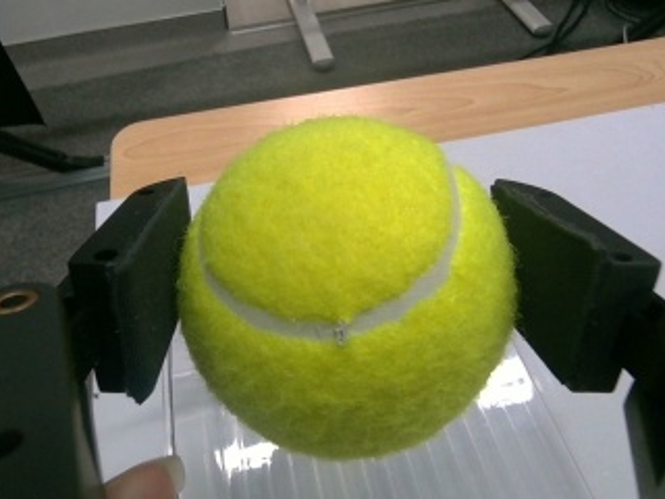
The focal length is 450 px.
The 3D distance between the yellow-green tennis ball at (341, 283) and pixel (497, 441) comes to 6.7 inches.
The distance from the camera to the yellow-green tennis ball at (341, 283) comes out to 3.0 inches.
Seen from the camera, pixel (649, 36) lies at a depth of 50.5 inches.
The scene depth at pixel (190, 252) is 3.7 inches.
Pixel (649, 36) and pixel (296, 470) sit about 61.5 inches from each other.
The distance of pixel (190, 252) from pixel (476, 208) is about 2.3 inches.
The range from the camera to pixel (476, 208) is 3.6 inches.
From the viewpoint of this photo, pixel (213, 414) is 8.2 inches away.
